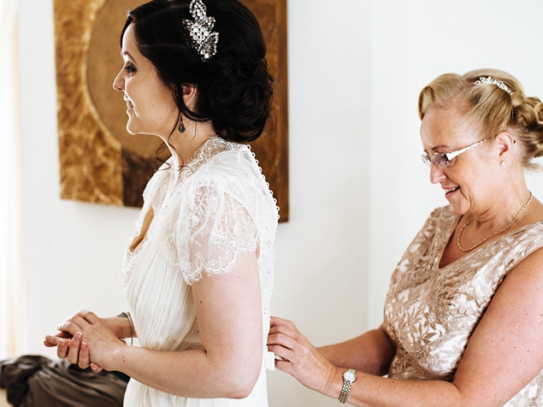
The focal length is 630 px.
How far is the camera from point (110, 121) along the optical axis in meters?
2.31

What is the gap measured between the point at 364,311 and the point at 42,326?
5.29 ft

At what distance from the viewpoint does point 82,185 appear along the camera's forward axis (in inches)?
96.8

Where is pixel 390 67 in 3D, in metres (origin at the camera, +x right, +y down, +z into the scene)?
(0.35, -0.39, 1.85)

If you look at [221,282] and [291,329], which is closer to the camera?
[221,282]

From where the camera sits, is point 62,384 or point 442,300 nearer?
point 442,300

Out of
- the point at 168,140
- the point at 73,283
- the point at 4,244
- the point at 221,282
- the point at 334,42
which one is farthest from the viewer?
the point at 4,244

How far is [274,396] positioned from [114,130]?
1.11m

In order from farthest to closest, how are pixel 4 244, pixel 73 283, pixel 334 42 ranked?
1. pixel 4 244
2. pixel 73 283
3. pixel 334 42

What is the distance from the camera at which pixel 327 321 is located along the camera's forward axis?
1980 millimetres

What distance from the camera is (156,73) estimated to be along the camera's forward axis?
3.86 ft

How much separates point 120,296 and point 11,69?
1.76 meters

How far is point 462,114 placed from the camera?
1.33 meters

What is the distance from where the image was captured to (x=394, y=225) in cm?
195

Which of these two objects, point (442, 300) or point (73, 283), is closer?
point (442, 300)

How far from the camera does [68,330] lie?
1.19 metres

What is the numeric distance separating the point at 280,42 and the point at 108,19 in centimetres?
77

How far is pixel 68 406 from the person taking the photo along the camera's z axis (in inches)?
78.4

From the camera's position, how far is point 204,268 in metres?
1.04

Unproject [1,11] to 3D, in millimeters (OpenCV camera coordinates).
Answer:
(-1485, -1055, 3431)

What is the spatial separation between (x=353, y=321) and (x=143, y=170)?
2.96ft

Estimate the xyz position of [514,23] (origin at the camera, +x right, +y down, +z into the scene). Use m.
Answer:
(0.73, -0.54, 1.91)

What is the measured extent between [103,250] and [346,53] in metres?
1.28
